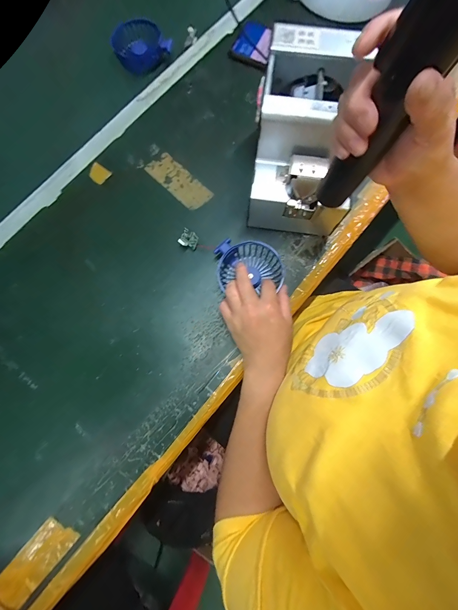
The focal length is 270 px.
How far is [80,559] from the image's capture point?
326 millimetres

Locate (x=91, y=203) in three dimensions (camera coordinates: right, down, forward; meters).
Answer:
(-0.213, -0.157, 0.423)

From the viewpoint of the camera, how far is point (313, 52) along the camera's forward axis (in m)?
0.292

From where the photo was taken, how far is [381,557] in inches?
6.79

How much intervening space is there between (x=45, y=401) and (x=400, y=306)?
1.464 feet

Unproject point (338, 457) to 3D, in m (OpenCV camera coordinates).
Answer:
(0.090, 0.126, 0.225)

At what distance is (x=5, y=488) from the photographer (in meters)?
0.348

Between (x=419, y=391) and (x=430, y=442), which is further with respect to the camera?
(x=419, y=391)

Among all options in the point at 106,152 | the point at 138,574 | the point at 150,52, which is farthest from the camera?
the point at 138,574

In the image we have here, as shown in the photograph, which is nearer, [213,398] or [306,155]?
[306,155]

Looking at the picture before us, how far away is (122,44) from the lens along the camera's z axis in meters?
0.477

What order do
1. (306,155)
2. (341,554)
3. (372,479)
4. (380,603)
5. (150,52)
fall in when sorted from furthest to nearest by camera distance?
(150,52), (306,155), (372,479), (341,554), (380,603)

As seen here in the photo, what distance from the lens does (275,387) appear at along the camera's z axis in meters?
0.321

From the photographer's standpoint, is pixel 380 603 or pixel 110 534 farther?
pixel 110 534

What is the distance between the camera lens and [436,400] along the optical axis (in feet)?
0.681

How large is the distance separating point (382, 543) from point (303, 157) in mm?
361

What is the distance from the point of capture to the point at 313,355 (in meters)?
0.303

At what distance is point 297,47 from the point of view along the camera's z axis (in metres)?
0.294

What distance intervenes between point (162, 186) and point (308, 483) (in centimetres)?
42.6

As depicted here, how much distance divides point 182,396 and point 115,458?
0.380 feet

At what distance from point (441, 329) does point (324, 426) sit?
0.422 ft

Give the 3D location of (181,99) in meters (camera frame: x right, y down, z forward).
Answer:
(-0.081, -0.348, 0.462)

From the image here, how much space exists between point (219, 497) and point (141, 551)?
818 mm
